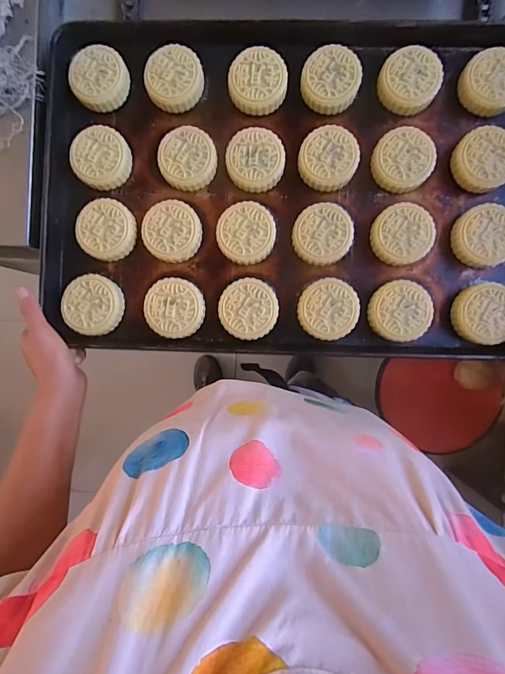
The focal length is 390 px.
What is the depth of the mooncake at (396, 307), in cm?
45.9
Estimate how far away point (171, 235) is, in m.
0.46
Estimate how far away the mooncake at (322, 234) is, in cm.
46.6
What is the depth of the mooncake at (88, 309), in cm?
47.0
